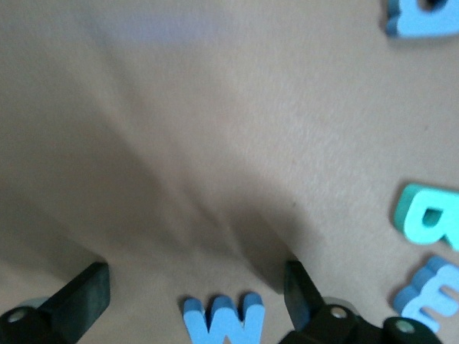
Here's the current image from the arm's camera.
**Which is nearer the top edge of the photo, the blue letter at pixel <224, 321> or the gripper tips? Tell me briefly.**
The gripper tips are closer to the top edge than the blue letter at pixel <224, 321>.

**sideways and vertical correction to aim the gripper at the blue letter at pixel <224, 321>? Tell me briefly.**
I'd say 1.4 centimeters to the right and 1.0 centimeters down.

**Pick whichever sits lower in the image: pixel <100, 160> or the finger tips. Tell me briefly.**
In the image, the finger tips appear lower than pixel <100, 160>.

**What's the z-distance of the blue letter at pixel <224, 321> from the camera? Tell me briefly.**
I'd estimate 13.9 centimeters.

